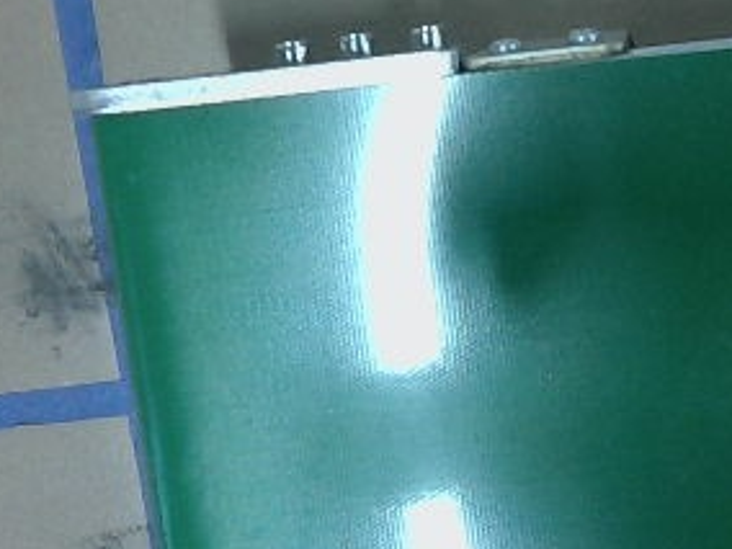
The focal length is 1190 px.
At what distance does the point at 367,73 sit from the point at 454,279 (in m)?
0.04

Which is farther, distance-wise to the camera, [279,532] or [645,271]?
[279,532]

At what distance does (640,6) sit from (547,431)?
11.1 cm

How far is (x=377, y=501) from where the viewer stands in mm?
258

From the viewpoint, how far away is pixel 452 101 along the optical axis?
0.24 m

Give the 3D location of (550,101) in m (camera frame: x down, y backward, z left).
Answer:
(-0.034, -0.232, -0.036)

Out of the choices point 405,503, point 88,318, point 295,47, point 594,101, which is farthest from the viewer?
point 88,318

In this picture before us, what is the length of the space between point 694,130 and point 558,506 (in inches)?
3.28

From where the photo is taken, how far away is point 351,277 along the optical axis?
0.817 ft

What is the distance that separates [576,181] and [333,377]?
0.07 meters

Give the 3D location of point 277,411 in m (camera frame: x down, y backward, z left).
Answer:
(0.028, -0.259, 0.018)

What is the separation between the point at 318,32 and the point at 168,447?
0.363ft

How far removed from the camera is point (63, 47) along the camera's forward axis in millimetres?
322

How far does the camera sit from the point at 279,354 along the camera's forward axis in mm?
256

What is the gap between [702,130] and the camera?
22.7 centimetres

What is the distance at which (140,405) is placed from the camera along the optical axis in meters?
0.27

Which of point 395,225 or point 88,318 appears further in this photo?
point 88,318

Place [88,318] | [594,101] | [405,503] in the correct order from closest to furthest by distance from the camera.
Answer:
[594,101], [405,503], [88,318]

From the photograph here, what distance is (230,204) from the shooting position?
251mm

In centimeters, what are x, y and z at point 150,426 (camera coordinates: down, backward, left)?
(3.2, -26.6, 4.5)

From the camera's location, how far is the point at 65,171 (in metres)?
0.33

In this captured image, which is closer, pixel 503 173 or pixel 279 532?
pixel 503 173
